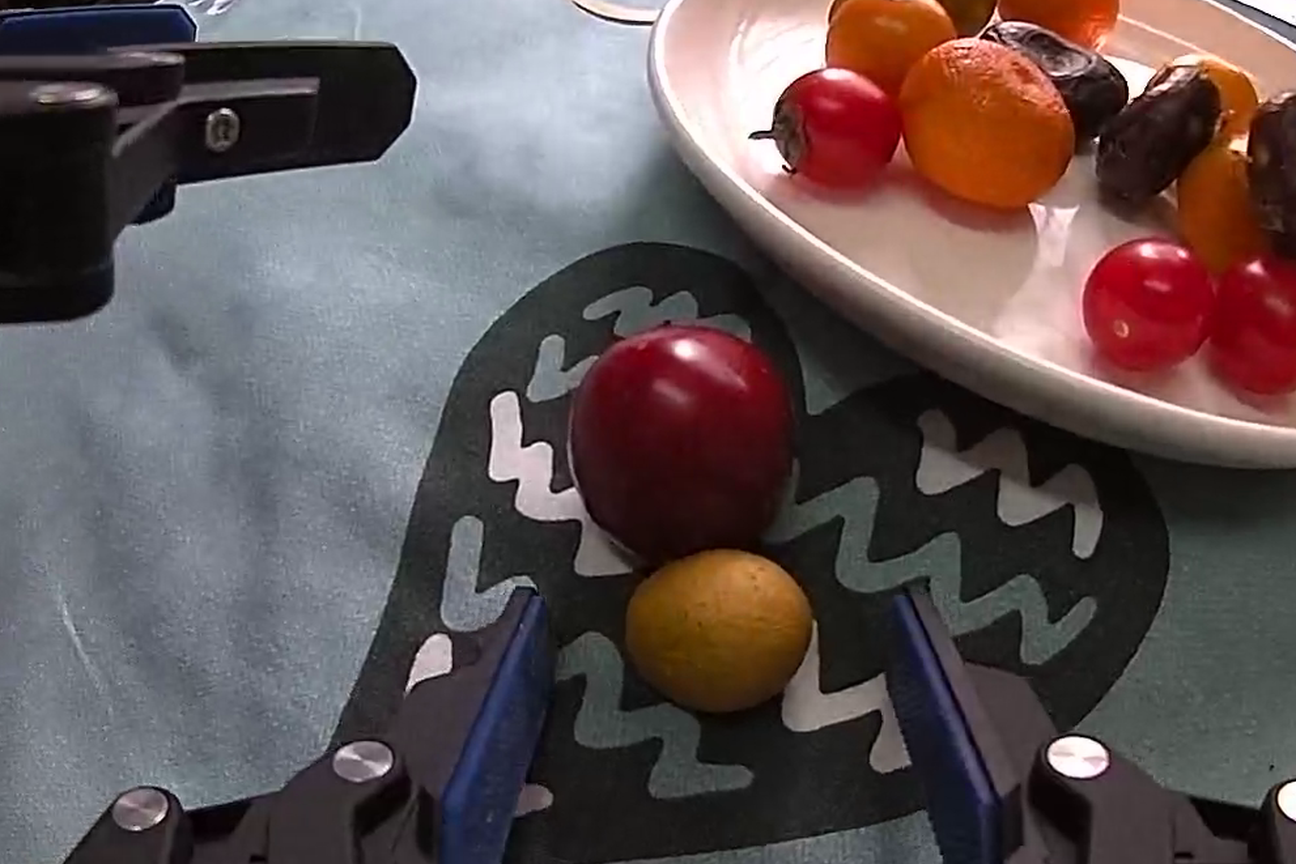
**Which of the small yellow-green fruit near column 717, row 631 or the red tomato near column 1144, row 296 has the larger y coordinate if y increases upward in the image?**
the red tomato

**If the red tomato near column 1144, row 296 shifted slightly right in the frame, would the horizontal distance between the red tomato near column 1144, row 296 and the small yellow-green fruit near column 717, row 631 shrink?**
no

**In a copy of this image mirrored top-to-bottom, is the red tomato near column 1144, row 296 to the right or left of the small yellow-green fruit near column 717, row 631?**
right

